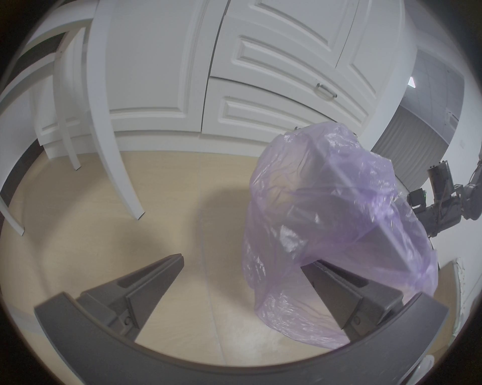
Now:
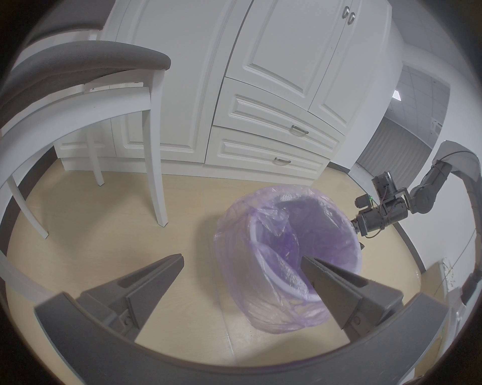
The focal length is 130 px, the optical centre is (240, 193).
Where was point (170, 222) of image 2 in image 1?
[147, 213]
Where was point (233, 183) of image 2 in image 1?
[240, 160]
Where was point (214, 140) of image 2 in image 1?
[212, 98]
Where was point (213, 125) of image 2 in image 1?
[210, 76]
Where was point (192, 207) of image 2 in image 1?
[182, 191]
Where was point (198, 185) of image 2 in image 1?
[193, 162]
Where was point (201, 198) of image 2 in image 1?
[195, 179]
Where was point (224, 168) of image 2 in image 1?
[228, 140]
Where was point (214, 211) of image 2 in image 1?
[213, 196]
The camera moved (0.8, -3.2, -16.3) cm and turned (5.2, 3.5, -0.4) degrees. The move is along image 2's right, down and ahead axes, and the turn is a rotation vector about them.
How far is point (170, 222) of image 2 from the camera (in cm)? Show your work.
In image 1: (147, 213)
Lens distortion: too large to triangulate
Depth ≈ 40.6 cm
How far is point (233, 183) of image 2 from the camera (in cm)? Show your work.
In image 1: (240, 160)
Lens distortion: small
Without the rotation = (240, 160) rotated by (-5.2, -3.5, 0.4) degrees = (232, 172)
Disparity in y = 172 − 183 = -11 px
Pixels from centre = 172 − 193 = -21 px
Depth = (focal length × move down − pixels from centre × move ahead) / disparity = (130 × (-3.2) − (-21) × (-16.3)) / (-11) = (-416 − 342.3) / (-11) = -758.3 / (-11) = 68.9 cm
